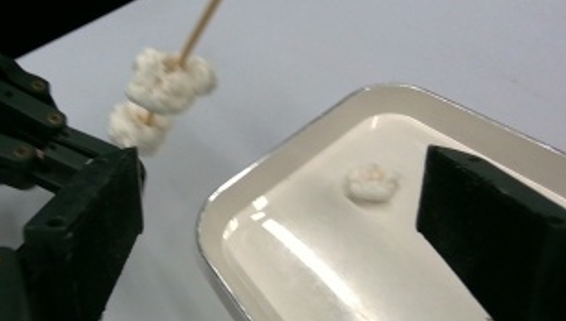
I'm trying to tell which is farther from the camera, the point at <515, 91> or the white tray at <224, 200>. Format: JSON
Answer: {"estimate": "point at <515, 91>"}
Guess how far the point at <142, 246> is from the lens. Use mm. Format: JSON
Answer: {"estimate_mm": 218}
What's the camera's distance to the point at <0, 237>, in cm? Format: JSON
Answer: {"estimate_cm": 24.1}
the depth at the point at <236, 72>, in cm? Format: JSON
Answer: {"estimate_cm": 31.1}
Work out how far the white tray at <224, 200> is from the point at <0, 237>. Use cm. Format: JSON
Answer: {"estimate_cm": 15.5}
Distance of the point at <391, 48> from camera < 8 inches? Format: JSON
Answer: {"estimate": false}
